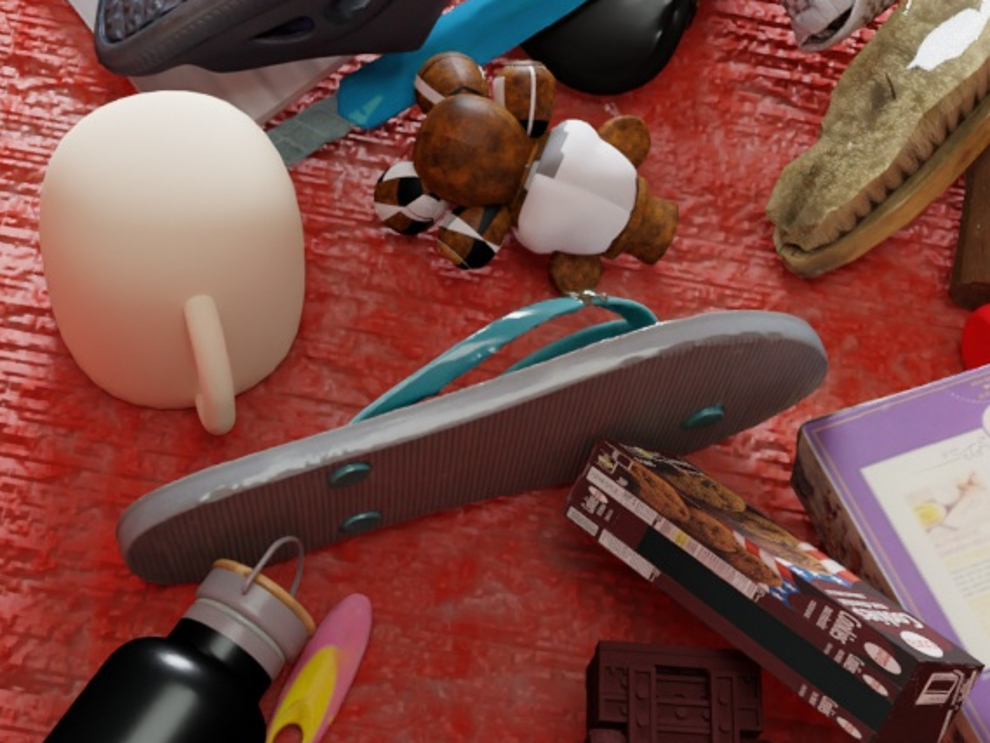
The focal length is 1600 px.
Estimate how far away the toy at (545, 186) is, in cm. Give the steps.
Edge pixels: (416, 134), (676, 234)
Actual span ≈ 11.2 cm
Span in the image = √((676 - 416)² + (234 - 134)²) = 279 px
Depth = focal length × actual span / span in the image = 1600 × 11.2 / 279 = 64.2 cm
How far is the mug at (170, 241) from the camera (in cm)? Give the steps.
Edge pixels: (208, 96), (211, 434)
Actual span ≈ 12.3 cm
Span in the image = √((211 - 208)² + (434 - 96)²) = 338 px
Depth = focal length × actual span / span in the image = 1600 × 12.3 / 338 = 58.2 cm
